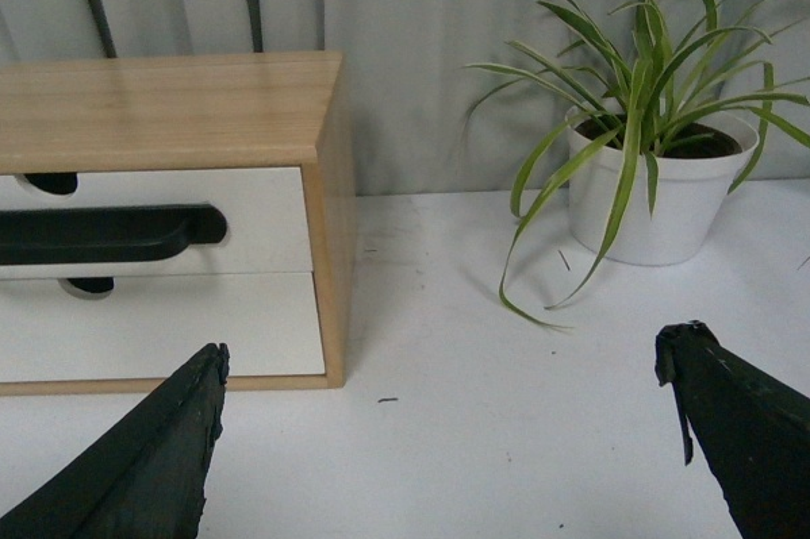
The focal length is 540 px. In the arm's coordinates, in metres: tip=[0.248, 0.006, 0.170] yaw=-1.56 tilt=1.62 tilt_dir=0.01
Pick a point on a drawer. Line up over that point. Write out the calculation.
Drawer: pixel (16, 330)
Spot straight below the gripper: below the image
Error right in the image ≈ -0.290 m
Error up in the image ≈ 0.242 m
Image right, in the arm's axes = (cos(yaw), sin(yaw)) = (cos(-1.56), sin(-1.56)) = (0.011, -1.000)
Image up, in the arm's axes = (-sin(yaw), cos(yaw)) = (1.000, 0.011)
Move = error right × image right + error up × image up = -0.290 × (0.011, -1.000) + 0.242 × (1.000, 0.011) = (0.239, 0.293) m
New position = tip + move = (0.248, 0.006) + (0.239, 0.293) = (0.487, 0.299) m
Distance to move = √(0.239² + 0.293²) = 0.378 m
Lined up already (within 0.02 m)? 0.378 ≥ 0.02, so no
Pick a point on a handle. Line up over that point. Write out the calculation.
Handle: pixel (83, 235)
Spot straight below the gripper: below the image
Error right in the image ≈ -0.199 m
Error up in the image ≈ 0.216 m
Image right, in the arm's axes = (cos(yaw), sin(yaw)) = (cos(-1.56), sin(-1.56)) = (0.011, -1.000)
Image up, in the arm's axes = (-sin(yaw), cos(yaw)) = (1.000, 0.011)
Move = error right × image right + error up × image up = -0.199 × (0.011, -1.000) + 0.216 × (1.000, 0.011) = (0.214, 0.201) m
New position = tip + move = (0.248, 0.006) + (0.214, 0.201) = (0.462, 0.207) m
Distance to move = √(0.214² + 0.201²) = 0.294 m
Lined up already (within 0.02 m)? 0.294 ≥ 0.02, so no
